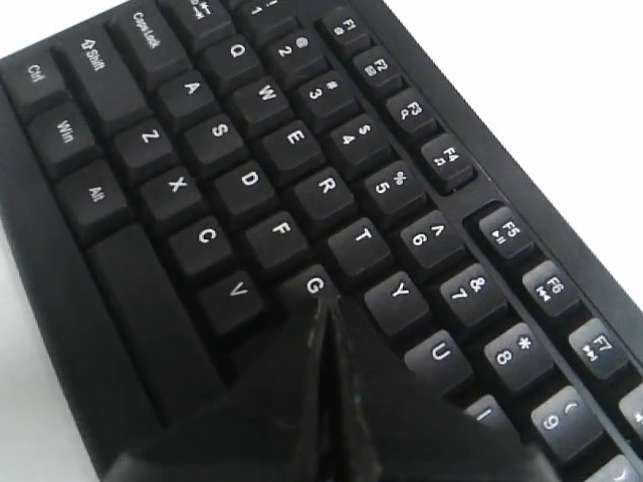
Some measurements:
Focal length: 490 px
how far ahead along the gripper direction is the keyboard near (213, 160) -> 4.4 cm.
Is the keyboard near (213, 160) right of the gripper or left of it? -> Left.
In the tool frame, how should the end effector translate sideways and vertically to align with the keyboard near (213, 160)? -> Left 3.3 cm, up 3.9 cm.
